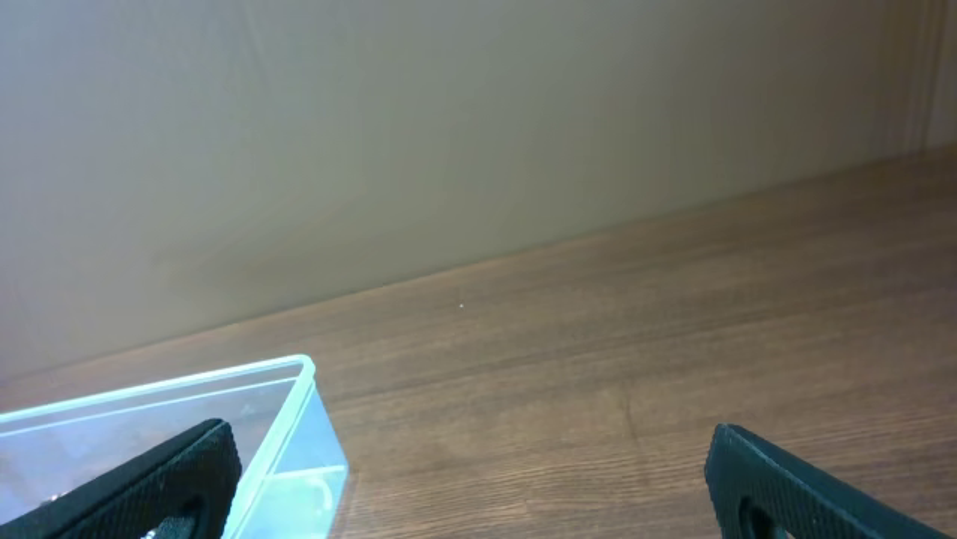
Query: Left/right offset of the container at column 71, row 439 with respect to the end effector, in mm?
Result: 307 mm to the left
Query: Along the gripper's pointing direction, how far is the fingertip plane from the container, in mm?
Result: 203 mm
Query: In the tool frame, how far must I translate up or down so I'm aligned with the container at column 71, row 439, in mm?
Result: 198 mm down
